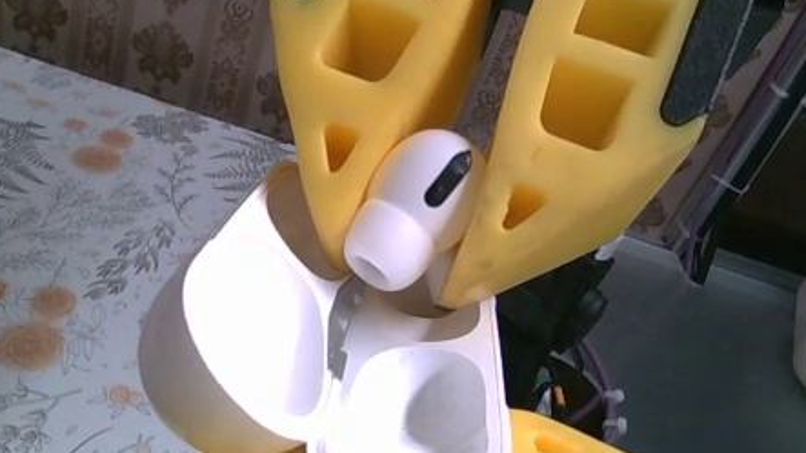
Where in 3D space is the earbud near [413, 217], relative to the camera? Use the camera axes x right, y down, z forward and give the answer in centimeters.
(0.3, 0.3, 9.1)

